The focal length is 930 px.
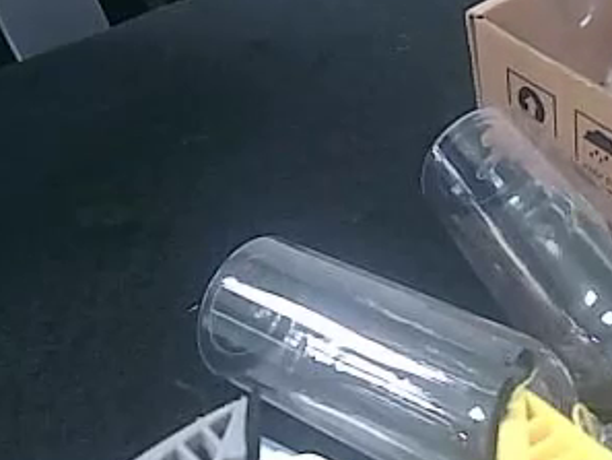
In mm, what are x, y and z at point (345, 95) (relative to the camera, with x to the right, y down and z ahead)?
(17, -58, 409)

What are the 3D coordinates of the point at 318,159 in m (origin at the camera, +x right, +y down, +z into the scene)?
(0.005, -0.028, 0.379)

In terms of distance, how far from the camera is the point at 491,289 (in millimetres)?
305

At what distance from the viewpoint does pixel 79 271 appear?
0.36m

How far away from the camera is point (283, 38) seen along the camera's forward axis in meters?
0.46

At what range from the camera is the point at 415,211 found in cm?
34.3

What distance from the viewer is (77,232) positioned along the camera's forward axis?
1.241 feet

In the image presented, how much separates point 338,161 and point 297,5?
13.9 centimetres

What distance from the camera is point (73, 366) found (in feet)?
1.06

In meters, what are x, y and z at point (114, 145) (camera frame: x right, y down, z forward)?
(-0.084, -0.037, 0.419)

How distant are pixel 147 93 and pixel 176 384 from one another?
0.18 m

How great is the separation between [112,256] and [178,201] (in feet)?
0.12

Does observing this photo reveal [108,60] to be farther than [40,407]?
Yes

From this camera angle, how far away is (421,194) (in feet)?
1.15

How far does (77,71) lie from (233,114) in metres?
0.10

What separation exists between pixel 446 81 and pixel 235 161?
0.320ft

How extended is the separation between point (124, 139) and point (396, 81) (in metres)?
0.12

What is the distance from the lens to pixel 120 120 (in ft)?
1.42

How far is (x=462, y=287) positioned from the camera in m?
0.31
